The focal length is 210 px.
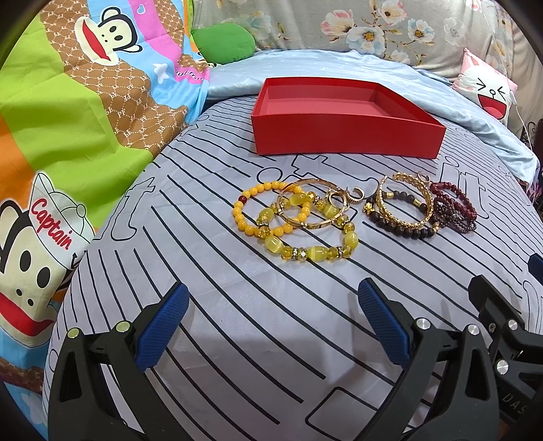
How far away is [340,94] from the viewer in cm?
35.8

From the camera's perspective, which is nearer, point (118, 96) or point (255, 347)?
point (255, 347)

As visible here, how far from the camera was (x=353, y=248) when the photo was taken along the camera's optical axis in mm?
140

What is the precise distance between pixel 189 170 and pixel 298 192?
0.444 feet

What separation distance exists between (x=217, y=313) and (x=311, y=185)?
0.136m

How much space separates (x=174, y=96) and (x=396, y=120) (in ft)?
1.395

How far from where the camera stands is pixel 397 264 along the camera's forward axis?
129mm

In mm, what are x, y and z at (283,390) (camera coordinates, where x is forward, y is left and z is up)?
(86, -7, -92)

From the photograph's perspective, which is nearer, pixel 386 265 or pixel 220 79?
pixel 386 265

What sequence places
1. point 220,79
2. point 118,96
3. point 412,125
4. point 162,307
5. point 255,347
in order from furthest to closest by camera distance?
point 220,79
point 118,96
point 412,125
point 255,347
point 162,307

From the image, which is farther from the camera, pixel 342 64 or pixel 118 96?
pixel 342 64

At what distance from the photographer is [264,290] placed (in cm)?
12.9

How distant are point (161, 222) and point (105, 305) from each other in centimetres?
9.3

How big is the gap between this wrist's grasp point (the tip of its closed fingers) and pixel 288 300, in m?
0.020

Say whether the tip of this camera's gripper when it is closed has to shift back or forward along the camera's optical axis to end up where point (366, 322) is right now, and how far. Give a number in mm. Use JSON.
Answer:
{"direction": "back", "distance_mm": 24}

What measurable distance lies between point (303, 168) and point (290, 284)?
12.3 centimetres

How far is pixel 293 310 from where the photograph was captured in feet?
0.388

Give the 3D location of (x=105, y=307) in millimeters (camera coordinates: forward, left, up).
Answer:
(119, 136, -71)

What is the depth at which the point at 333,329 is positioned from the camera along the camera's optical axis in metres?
0.107

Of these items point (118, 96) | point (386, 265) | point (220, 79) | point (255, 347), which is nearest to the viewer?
point (255, 347)

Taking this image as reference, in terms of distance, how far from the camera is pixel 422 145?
0.644 feet

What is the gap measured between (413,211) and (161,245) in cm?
22.5

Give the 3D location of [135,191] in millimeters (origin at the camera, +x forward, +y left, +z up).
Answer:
(211, 164, 35)

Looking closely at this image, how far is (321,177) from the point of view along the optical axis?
0.642ft

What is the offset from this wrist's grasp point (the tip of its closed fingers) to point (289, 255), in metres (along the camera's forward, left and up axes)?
(0.009, -0.012, 0.011)

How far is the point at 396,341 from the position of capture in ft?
0.205

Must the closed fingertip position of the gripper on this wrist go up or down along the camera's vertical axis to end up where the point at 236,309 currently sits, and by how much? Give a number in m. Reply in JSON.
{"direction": "down", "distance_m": 0.021}
